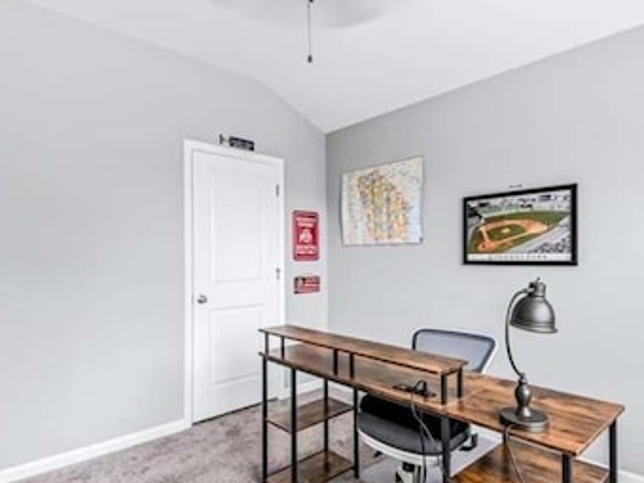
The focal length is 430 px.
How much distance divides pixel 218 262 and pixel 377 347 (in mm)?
1774

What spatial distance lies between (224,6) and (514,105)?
71.1 inches

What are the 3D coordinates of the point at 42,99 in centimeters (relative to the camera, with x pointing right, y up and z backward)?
(-157, 80, -258)

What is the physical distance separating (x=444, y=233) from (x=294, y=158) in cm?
149

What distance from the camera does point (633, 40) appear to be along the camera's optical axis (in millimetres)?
2165

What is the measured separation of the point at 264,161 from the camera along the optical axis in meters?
3.56

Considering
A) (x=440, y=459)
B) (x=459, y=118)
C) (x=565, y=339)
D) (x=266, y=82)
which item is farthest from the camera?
(x=266, y=82)

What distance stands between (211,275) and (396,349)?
182cm

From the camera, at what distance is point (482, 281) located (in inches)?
110

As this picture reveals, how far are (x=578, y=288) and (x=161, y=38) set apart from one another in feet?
9.79

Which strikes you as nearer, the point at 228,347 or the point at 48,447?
the point at 48,447

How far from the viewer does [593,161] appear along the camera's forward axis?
229 cm

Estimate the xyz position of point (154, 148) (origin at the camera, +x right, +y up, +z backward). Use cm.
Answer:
(-111, 61, -299)

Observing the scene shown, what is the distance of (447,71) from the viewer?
2.81 metres

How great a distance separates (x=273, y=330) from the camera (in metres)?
2.20

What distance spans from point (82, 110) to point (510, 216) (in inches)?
105

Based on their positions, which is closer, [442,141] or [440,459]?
[440,459]

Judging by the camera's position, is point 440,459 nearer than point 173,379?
Yes

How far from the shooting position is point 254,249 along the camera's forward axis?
3.51 metres

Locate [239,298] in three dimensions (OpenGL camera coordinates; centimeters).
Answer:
(-63, -45, -340)

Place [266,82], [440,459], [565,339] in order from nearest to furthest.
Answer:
[440,459], [565,339], [266,82]

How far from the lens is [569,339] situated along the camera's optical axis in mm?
2352

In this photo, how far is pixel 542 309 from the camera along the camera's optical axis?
4.21ft
